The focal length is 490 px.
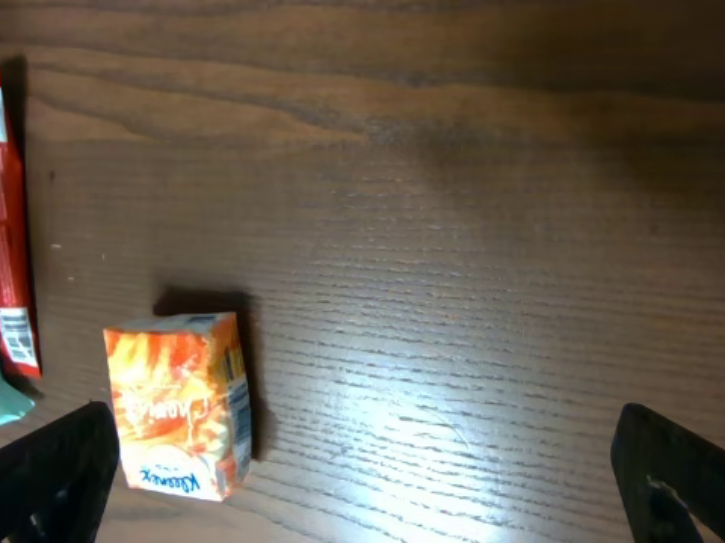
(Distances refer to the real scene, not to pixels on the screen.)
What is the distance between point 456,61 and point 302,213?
3.22 inches

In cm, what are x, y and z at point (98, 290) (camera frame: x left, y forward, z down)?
(12.9, 23.8, 0.9)

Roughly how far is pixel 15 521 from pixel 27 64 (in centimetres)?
24.2

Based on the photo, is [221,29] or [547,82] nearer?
[547,82]

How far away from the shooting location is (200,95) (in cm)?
20.8

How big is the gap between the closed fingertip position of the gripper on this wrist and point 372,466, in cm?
12.1

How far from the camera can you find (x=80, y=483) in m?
0.084

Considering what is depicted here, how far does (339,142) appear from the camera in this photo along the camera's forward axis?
19.2 centimetres

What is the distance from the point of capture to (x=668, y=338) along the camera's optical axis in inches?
6.51

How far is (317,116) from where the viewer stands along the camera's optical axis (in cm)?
19.3

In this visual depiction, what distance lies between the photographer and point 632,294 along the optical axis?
0.548 feet

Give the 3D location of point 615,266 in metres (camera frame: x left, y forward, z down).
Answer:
(-0.087, 0.168, -0.002)

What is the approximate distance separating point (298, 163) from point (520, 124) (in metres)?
0.086

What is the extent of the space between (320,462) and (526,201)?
138mm

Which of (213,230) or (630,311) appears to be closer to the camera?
(630,311)

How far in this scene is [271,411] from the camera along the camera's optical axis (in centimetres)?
21.7

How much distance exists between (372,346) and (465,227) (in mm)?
60

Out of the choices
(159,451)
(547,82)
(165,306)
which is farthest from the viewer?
(165,306)

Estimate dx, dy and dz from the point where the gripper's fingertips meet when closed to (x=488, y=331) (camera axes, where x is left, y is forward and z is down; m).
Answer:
(-0.048, 0.089, -0.012)

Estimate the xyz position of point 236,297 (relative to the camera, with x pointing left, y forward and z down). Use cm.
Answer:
(5.5, 21.5, 1.2)

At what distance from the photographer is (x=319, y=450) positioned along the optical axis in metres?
0.212

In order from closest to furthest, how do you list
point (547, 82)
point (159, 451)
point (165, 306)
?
point (547, 82)
point (159, 451)
point (165, 306)

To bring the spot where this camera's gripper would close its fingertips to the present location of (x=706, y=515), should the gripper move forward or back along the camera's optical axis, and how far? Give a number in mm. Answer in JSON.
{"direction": "back", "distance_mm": 26}

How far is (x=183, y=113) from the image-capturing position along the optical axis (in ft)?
0.692

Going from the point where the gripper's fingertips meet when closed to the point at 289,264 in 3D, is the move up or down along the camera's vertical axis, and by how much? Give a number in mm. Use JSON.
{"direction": "up", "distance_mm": 37}

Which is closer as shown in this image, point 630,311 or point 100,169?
point 630,311
